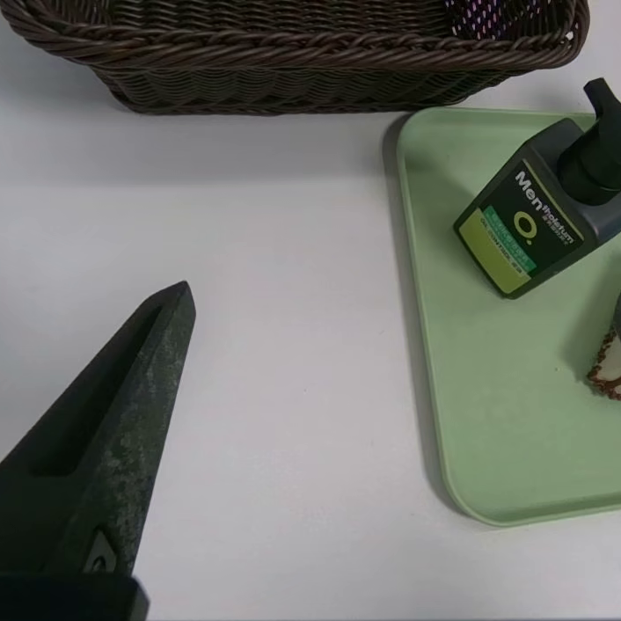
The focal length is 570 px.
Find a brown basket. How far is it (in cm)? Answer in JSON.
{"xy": [290, 53], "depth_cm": 26.6}
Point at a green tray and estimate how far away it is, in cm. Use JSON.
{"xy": [536, 456], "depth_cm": 33.8}
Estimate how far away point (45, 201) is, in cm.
32.0
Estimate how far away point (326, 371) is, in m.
0.327
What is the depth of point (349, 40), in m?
0.276
